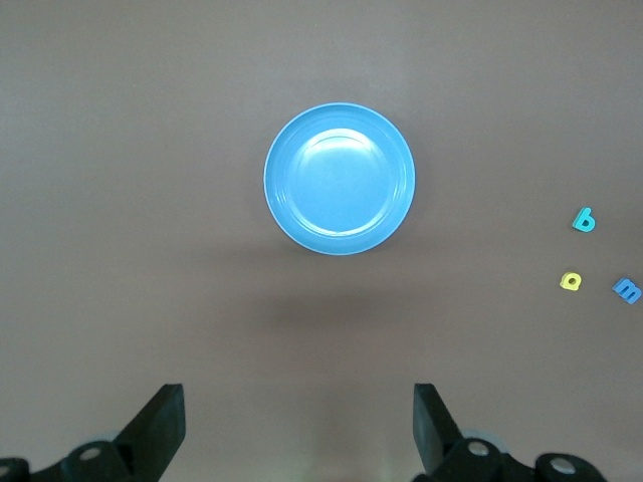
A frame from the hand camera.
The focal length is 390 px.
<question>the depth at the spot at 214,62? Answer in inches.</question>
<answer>About 19.7in.</answer>
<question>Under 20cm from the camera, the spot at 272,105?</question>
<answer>No.</answer>
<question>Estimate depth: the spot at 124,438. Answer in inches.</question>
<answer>About 4.6in.</answer>
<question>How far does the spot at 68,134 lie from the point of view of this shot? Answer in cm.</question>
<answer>About 52.2cm.</answer>
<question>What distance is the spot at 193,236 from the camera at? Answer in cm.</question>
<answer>About 55.1cm.</answer>
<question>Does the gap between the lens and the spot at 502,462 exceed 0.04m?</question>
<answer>Yes.</answer>
